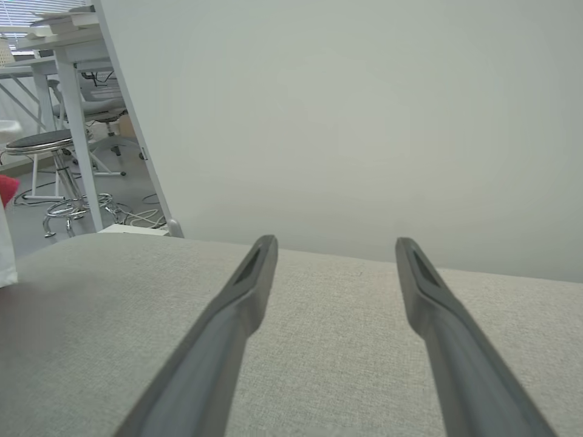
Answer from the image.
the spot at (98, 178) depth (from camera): 228.1 centimetres
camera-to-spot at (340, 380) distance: 25.6 centimetres
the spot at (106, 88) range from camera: 231.4 centimetres
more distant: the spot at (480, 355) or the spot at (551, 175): the spot at (551, 175)
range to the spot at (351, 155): 56.4 centimetres
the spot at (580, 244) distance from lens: 45.1 centimetres
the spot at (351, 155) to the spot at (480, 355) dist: 53.3 centimetres
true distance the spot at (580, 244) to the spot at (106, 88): 281.7 centimetres
